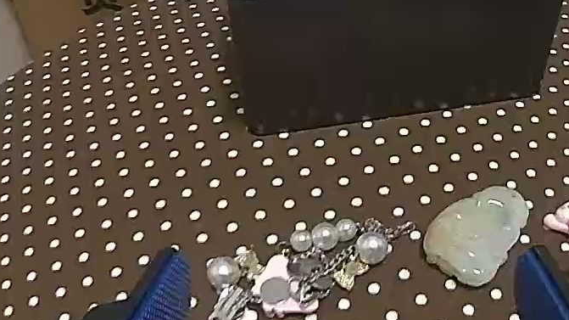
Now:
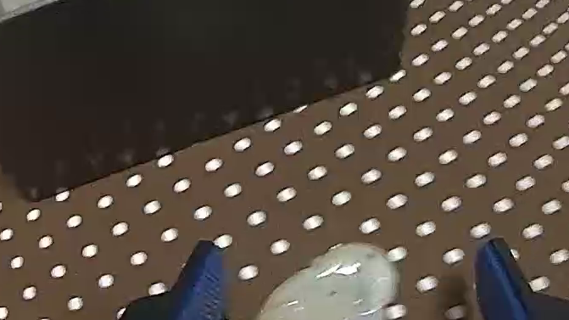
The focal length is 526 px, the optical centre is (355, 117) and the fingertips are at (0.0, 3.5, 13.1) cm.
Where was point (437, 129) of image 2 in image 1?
[563, 135]
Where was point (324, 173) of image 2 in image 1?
[482, 148]
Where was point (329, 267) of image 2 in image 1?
[484, 198]
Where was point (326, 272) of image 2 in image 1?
[483, 201]
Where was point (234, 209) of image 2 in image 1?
[416, 160]
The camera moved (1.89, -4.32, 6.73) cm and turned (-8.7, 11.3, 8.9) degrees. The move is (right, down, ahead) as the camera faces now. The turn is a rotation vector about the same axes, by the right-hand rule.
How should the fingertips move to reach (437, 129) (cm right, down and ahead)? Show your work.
Same point in image 1: (563, 135)
Lens distortion: large, but it mostly cancels out here
Without the rotation = (563, 135) rotated by (8.7, -11.3, -8.9) degrees = (446, 33)
Shift in y = 33 − 129 = -96 px
Pixels from centre = 33 − 117 = -84 px
Depth = (focal length × move down − pixels from centre × move ahead) / shift = (526 × (-4.32) − (-84) × 6.73) / (-96) = (-2272.32 − (-565.32)) / (-96) = -1707 / (-96) = 17.8 cm
Right of the camera = (x − centre x) × depth / focal length = (437 − 355) × 17.8 / 526 = 2.8 cm
Down from the camera = (y − centre y) × depth / focal length = (129 − 117) × 17.8 / 526 = 0.4 cm
From the fingertips = (right, down, depth) − fingertips = (2.8, 0.4, 17.8) − (0.0, 3.5, 13.1) = (2.8, -3.1, 4.7) cm
Between the fingers? no
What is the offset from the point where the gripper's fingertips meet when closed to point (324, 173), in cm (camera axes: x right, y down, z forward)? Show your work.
Same point in image 1: (482, 148)
Lens distortion: small
Without the rotation = (482, 148) rotated by (8.7, -11.3, -8.9) degrees = (373, 57)
Shift in y = 57 − 173 = -116 px
Pixels from centre = 57 − 117 = -60 px
Depth = (focal length × move down − pixels from centre × move ahead) / shift = (526 × (-4.32) − (-60) × 6.73) / (-116) = (-2272.32 − (-403.8)) / (-116) = -1868.52 / (-116) = 16.1 cm
Right of the camera = (x − centre x) × depth / focal length = (324 − 355) × 16.1 / 526 = -0.9 cm
Down from the camera = (y − centre y) × depth / focal length = (173 − 117) × 16.1 / 526 = 1.7 cm
From the fingertips = (right, down, depth) − fingertips = (-0.9, 1.7, 16.1) − (0.0, 3.5, 13.1) = (-0.9, -1.8, 3.0) cm
Between the fingers? no
